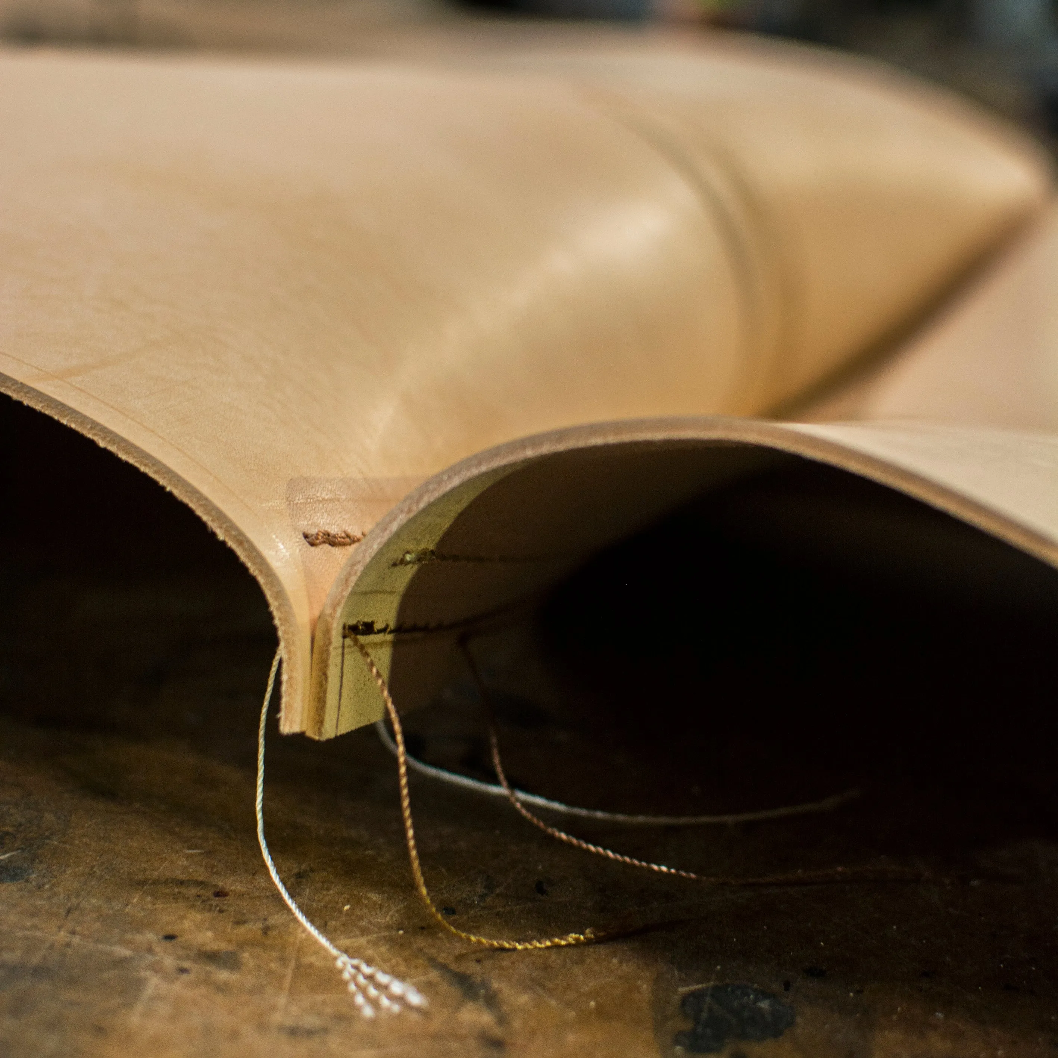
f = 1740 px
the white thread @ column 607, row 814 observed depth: 25.3 cm.
